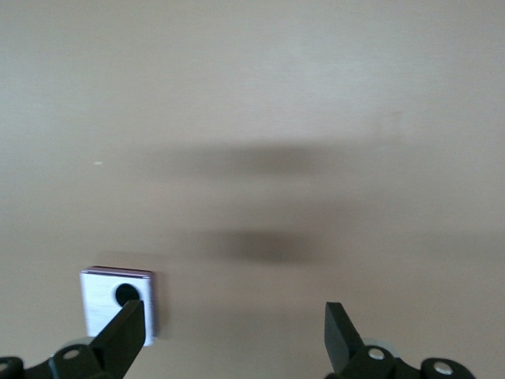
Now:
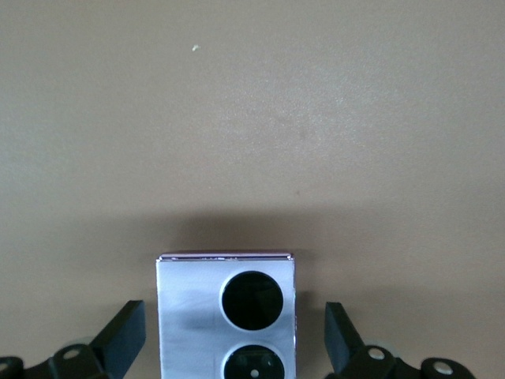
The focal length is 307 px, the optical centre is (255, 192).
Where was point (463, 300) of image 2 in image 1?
[238, 304]
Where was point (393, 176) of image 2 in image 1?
[201, 240]
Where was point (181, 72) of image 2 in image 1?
[88, 175]
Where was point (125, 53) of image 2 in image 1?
[58, 162]
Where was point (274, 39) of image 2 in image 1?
[136, 161]
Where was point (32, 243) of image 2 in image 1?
[19, 255]
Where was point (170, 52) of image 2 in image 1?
[81, 164]
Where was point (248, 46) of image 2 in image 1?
[123, 164]
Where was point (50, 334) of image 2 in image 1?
[33, 300]
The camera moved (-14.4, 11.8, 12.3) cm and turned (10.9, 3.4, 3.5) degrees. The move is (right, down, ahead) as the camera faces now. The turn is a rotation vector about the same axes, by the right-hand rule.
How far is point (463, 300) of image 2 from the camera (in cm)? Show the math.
In image 1: (238, 304)
Lens distortion: small
With the camera's turn undone = (238, 304) rotated by (-10.9, -3.4, -3.5) degrees = (227, 378)
Shift in x = 227 - 463 = -236 px
Pixels from centre = 227 - 255 = -28 px
Depth = (focal length * move right - pixels from centre * move ahead) / shift = (307 * (-14.4) - (-28) * 12.3) / (-236) = (-4420.8 - (-344.4)) / (-236) = -4076.4 / (-236) = 17.3 cm
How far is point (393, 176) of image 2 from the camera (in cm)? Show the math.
In image 1: (201, 240)
Lens distortion: small
With the camera's turn undone = (201, 240) rotated by (-10.9, -3.4, -3.5) degrees = (184, 308)
Shift in x = 184 - 393 = -209 px
Pixels from centre = 184 - 255 = -71 px
Depth = (focal length * move right - pixels from centre * move ahead) / shift = (307 * (-14.4) - (-71) * 12.3) / (-209) = (-4420.8 - (-873.3)) / (-209) = -3547.5 / (-209) = 17.0 cm
